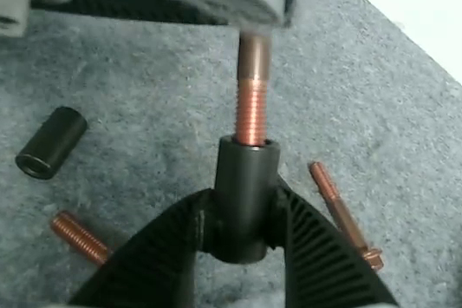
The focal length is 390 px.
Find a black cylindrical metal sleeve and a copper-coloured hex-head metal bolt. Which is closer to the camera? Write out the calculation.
Black cylindrical metal sleeve: pixel (42, 156), depth ~ 17.8 cm
Copper-coloured hex-head metal bolt: pixel (342, 217), depth ~ 23.5 cm
Comparison: 17.8 < 23.5
Closer to the camera: black cylindrical metal sleeve
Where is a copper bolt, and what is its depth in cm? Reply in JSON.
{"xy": [65, 226], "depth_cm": 17.1}
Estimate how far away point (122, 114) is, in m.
0.224
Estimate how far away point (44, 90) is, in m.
0.213
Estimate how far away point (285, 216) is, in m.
0.113
